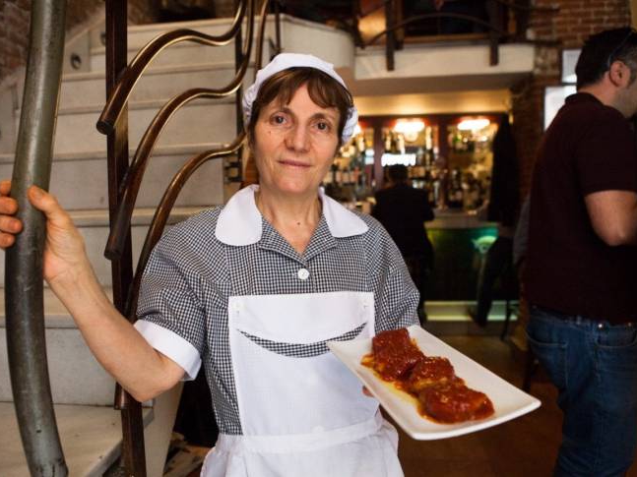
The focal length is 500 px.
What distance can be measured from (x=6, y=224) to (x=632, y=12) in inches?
173

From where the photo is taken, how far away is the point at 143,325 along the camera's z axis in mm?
1083

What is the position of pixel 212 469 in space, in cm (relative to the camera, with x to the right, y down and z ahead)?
(-25, 55, 120)

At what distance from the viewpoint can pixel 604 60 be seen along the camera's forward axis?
1.91m

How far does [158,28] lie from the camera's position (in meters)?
3.81

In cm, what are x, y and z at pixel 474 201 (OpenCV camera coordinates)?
(256, -61, 826)

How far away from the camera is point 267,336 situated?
1169mm

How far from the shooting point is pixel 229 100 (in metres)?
2.64

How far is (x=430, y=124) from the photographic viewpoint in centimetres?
831

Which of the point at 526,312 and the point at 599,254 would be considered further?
the point at 526,312

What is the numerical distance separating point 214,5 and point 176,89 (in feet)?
12.7

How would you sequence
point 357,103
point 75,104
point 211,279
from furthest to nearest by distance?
point 357,103 > point 75,104 > point 211,279

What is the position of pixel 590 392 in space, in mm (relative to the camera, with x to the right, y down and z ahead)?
(974, 554, 1803)

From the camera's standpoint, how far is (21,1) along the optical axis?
120 inches

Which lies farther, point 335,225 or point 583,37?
point 583,37

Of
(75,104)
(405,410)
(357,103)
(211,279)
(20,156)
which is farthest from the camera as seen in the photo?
(357,103)

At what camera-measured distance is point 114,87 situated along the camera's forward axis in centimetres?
121

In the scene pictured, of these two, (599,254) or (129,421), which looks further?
(599,254)

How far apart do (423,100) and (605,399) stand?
6.05m

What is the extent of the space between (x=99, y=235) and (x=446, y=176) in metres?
7.24

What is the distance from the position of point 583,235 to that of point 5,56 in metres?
3.17

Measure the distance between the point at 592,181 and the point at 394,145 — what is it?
6829mm

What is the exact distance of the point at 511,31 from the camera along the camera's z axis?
203 inches
